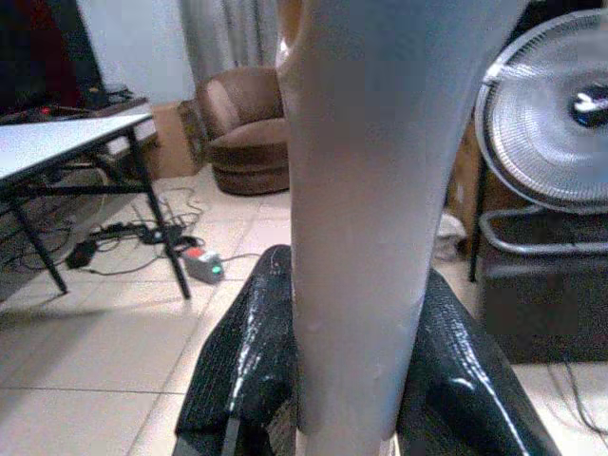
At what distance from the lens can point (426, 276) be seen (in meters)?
0.06

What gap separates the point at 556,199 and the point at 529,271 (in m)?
0.17

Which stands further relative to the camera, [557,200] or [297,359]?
[557,200]

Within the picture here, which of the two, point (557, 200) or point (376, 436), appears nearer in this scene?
point (376, 436)

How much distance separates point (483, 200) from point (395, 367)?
3.621ft

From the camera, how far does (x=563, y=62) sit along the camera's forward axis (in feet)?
2.67

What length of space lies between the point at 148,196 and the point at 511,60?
0.96 m

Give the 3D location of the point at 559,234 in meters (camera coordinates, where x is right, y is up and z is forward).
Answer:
(0.570, -0.010, 0.873)

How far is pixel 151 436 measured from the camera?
2.835ft

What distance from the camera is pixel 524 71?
829 millimetres

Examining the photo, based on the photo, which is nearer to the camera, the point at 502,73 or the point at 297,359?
the point at 297,359

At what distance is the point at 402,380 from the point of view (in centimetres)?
6.5

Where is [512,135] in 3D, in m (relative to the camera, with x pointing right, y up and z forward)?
(0.446, 0.205, 0.839)

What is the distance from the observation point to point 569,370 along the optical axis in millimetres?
900

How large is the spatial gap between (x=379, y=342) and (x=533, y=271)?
899mm

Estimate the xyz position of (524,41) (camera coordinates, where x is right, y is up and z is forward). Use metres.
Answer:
(0.471, 0.408, 0.833)

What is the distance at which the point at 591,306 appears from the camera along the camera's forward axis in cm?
84.8

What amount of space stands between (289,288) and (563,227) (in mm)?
1012

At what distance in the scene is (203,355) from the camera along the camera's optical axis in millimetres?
60

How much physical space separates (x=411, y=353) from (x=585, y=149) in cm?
95.8

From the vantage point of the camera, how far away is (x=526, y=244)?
0.86m
